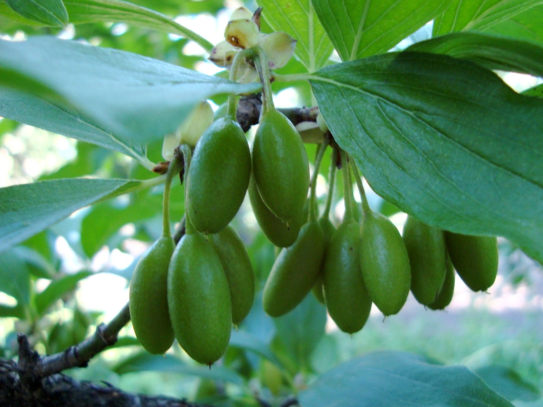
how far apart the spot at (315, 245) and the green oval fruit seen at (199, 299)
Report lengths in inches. 1.0
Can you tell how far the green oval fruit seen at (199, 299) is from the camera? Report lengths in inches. 3.5
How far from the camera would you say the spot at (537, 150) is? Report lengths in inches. 3.2
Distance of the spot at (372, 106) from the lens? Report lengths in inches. 3.6
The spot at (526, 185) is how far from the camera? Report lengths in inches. 3.2
